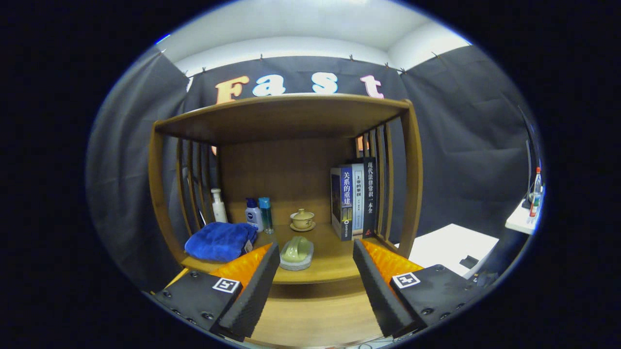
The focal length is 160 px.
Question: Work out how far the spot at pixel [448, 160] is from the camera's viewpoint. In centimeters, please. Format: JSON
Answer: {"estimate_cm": 90.6}

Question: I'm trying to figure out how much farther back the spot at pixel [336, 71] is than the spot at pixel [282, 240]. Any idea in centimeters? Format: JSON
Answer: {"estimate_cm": 35.9}

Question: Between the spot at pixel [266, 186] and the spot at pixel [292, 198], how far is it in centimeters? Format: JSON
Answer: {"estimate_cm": 11.7}

